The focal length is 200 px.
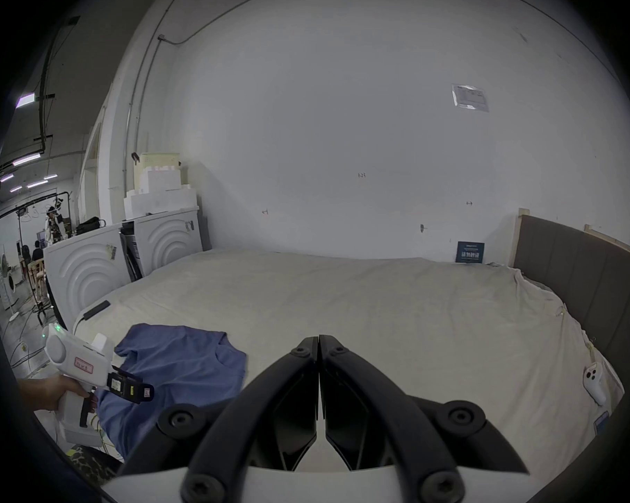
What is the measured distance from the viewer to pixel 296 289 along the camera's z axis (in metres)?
0.729

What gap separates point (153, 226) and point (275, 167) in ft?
2.989

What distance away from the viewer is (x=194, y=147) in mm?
1408

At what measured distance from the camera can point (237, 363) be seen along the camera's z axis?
15.02 inches

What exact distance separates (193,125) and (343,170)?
1496 mm

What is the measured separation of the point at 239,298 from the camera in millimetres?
670

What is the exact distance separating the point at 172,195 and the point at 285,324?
1328 mm

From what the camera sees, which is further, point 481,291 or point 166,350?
point 481,291

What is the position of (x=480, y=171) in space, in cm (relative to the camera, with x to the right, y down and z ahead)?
(88.3, -43.3, 75.4)

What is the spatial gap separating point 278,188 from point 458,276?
3.683ft

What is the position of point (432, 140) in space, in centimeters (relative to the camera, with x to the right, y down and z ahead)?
(61.3, -59.1, 81.6)

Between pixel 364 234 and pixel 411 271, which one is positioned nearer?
pixel 411 271

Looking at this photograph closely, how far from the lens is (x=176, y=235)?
47.68 inches

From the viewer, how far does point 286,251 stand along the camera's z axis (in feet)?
4.299

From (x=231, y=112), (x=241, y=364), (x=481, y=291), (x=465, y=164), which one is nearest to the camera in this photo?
(x=241, y=364)

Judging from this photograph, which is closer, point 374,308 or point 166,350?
point 166,350

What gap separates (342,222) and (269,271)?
504 mm

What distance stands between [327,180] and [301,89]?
2.121 ft

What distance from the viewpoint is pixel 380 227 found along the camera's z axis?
3.442ft

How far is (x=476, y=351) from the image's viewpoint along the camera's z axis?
0.324 m

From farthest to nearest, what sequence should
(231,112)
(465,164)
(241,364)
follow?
(231,112), (465,164), (241,364)

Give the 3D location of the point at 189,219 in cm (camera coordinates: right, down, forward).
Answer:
(-96.2, -24.6, 131.4)

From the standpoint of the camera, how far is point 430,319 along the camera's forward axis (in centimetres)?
48.3
